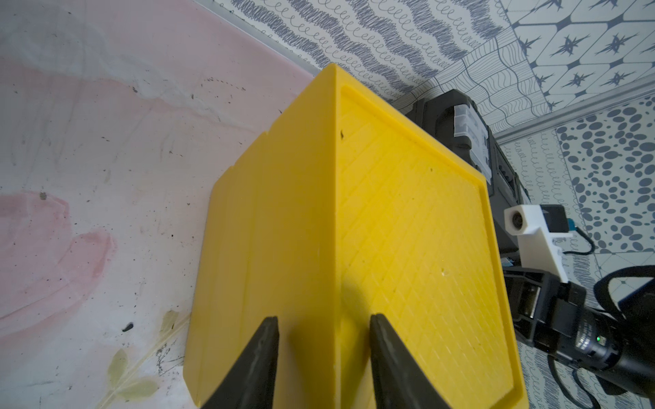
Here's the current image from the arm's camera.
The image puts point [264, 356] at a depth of 7.4 centimetres.
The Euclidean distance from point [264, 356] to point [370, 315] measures 4.2 centimetres.
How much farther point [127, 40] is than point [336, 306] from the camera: 18.0 centimetres.
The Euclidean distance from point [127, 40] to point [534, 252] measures 53.1 centimetres.
